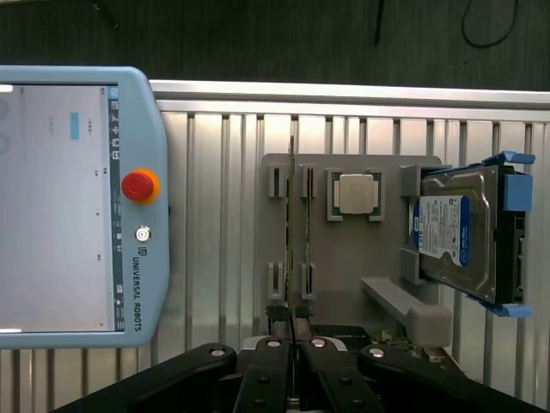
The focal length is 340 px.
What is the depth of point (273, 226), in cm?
38.7
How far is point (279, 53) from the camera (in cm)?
123.4
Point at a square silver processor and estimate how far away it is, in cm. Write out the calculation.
Location: (354, 191)
Edges: (334, 194), (376, 194)
Size in the image = 376 − 334 = 42 px
True size ≈ 4.7 cm
Distance = focal length × true size ÷ size in the image = 340 × 4.7 ÷ 42 = 38.0 cm
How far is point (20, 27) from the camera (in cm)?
120.8
